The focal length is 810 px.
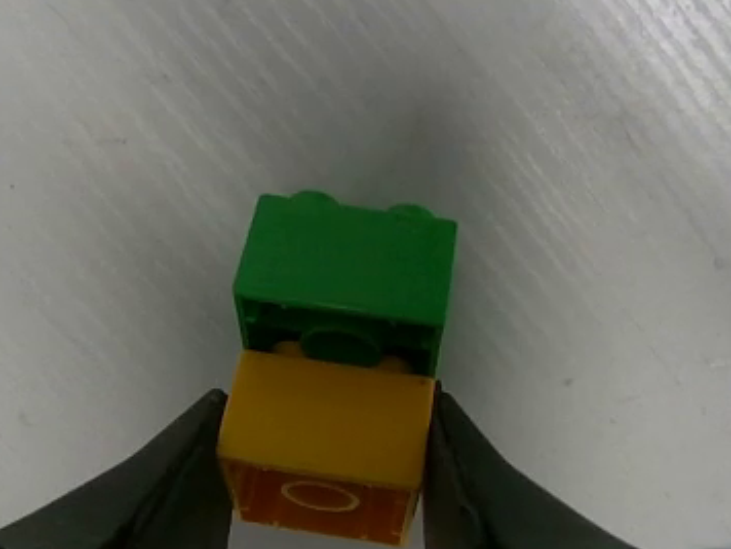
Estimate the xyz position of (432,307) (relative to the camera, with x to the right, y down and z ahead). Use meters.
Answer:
(0.010, 0.005, 0.118)

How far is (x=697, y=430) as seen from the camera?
0.495 feet

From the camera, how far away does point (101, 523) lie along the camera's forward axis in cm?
8.5

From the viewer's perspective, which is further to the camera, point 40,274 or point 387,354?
point 40,274

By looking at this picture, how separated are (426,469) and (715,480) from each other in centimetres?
6.8

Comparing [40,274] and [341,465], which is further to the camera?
[40,274]

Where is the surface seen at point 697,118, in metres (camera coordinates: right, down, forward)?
(0.054, -0.025, 0.132)

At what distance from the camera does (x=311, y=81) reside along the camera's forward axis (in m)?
0.140

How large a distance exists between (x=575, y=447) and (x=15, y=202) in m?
0.120

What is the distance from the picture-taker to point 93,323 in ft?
0.538

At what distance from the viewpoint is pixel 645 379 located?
149 millimetres

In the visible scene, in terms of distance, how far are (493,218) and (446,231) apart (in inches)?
0.83

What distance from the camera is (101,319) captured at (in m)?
0.163

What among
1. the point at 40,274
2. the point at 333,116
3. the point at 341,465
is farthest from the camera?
the point at 40,274

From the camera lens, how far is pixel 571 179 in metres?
0.139

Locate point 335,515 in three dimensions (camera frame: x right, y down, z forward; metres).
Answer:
(-0.005, 0.042, 0.140)

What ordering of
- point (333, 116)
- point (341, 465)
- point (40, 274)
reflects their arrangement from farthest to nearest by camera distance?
point (40, 274) → point (333, 116) → point (341, 465)

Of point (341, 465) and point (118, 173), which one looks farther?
point (118, 173)

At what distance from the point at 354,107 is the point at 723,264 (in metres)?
0.070

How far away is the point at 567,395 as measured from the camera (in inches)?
6.01

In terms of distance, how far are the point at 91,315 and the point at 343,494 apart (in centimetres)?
6.6

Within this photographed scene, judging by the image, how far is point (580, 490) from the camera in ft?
0.523
